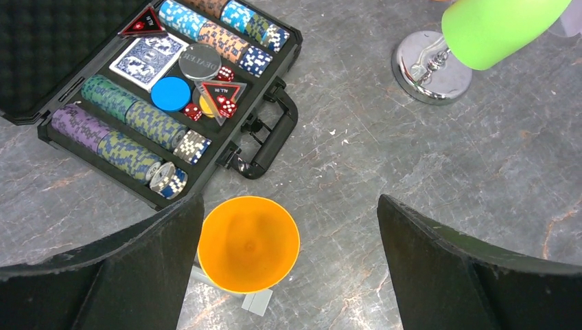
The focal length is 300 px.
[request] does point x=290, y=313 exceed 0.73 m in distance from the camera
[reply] No
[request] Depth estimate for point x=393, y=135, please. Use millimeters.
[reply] Roughly 487 mm
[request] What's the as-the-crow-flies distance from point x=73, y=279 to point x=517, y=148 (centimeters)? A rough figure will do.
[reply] Roughly 63 cm
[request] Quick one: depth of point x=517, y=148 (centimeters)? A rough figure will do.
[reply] Roughly 51 cm
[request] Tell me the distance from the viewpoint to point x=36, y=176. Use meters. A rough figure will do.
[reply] Roughly 0.39 m
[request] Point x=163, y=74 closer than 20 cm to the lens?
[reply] No
